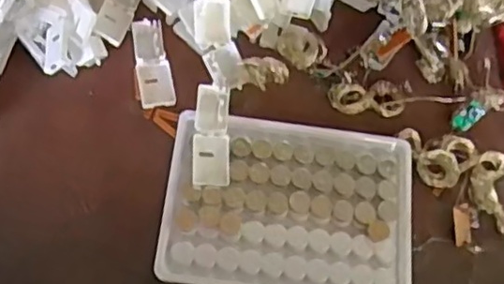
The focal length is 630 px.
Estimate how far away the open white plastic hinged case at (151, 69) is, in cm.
37.0
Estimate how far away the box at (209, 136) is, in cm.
34.1
